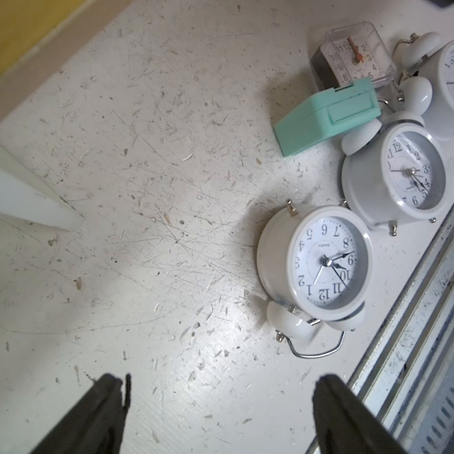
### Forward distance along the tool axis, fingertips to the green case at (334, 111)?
15.6 cm

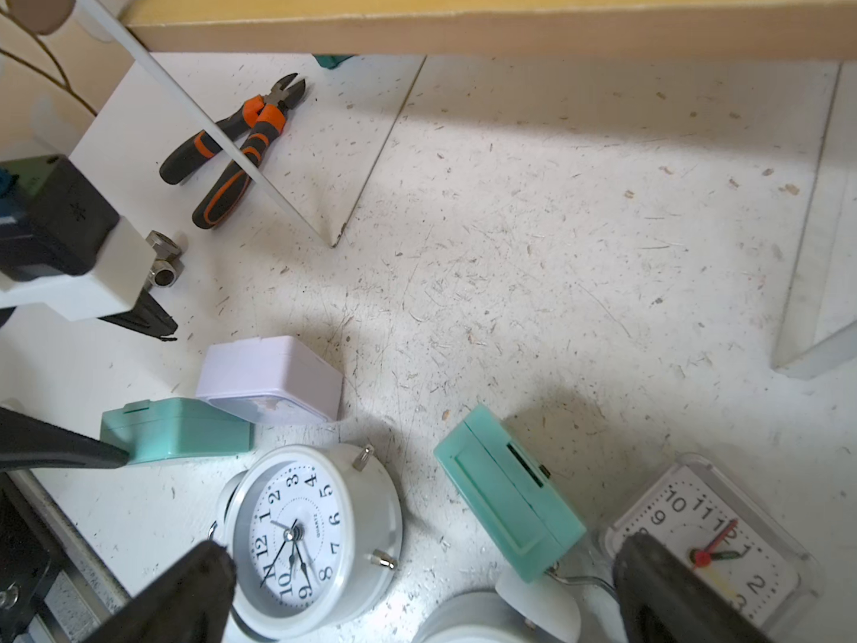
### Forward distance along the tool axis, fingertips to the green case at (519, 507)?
5.3 cm

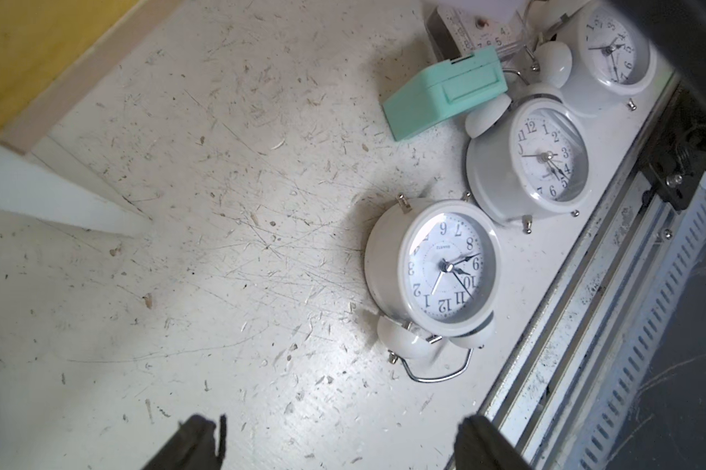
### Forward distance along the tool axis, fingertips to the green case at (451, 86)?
17.0 cm

